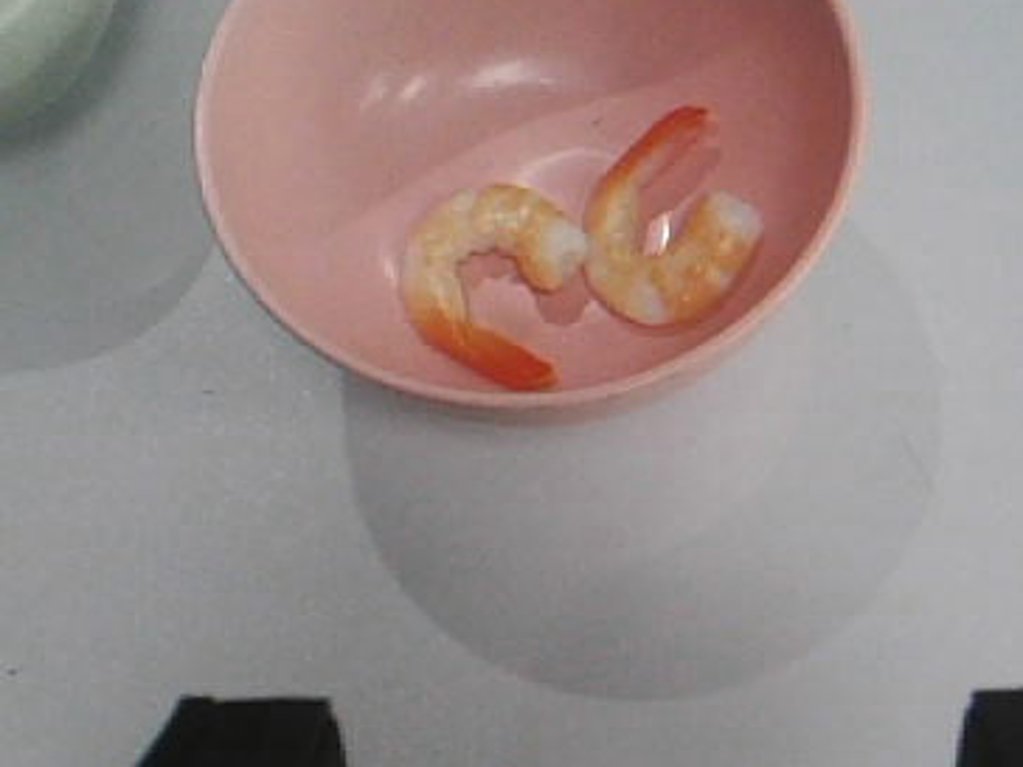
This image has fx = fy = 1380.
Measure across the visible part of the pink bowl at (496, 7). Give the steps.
Actual size ≈ 13.2 cm
Opposite edges: (201, 94), (859, 148)
Size in pixels = √((859 − 201)² + (148 − 94)²) = 660 px
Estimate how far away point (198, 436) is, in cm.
32.0
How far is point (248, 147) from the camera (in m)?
0.29
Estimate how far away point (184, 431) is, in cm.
32.0
